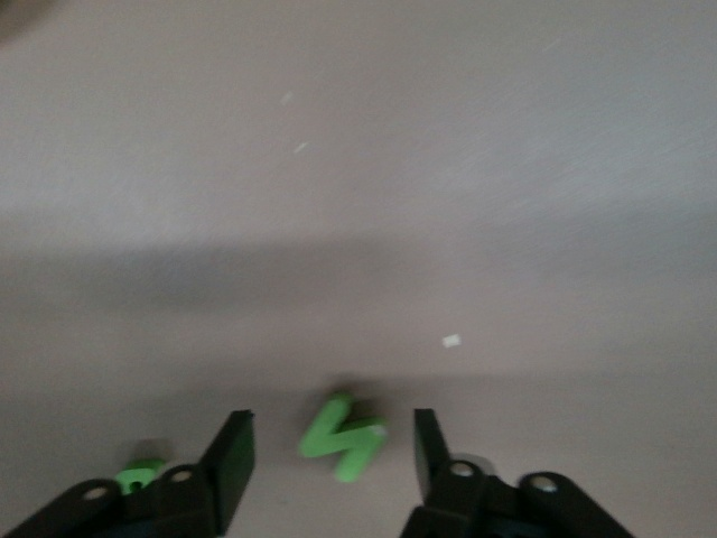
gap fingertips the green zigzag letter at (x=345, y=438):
30 mm
